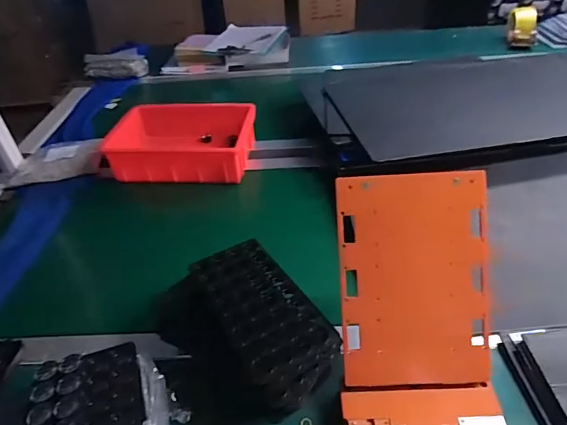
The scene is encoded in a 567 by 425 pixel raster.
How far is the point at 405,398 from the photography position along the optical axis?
0.46 metres

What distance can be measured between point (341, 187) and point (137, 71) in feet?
3.27

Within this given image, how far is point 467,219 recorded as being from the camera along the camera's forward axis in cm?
44.6

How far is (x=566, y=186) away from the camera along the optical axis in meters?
0.79

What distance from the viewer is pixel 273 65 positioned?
1.24m

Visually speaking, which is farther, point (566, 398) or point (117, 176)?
point (117, 176)

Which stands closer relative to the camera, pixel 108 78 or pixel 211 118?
pixel 211 118

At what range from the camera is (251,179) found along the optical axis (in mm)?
882

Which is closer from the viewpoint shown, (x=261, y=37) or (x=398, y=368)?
(x=398, y=368)

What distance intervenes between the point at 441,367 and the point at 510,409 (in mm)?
112

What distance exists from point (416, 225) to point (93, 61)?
1.11 metres

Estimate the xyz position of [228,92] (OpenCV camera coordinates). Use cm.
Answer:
(-17.1, -37.2, 128.3)

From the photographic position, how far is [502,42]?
4.224 feet

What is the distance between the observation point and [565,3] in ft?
6.47

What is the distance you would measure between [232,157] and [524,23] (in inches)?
40.50

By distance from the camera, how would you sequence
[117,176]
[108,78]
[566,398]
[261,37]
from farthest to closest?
[261,37], [108,78], [117,176], [566,398]

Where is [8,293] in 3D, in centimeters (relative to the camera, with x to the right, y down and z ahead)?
(-42.0, 12.4, 63.6)

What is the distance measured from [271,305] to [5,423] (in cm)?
30.9

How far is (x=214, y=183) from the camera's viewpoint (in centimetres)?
86.1

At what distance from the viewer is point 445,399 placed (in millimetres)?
460

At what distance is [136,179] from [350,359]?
0.57 metres

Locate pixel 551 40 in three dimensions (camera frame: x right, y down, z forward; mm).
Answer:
(817, -525, 1265)

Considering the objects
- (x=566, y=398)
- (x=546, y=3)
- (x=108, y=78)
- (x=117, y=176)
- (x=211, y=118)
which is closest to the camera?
(x=566, y=398)
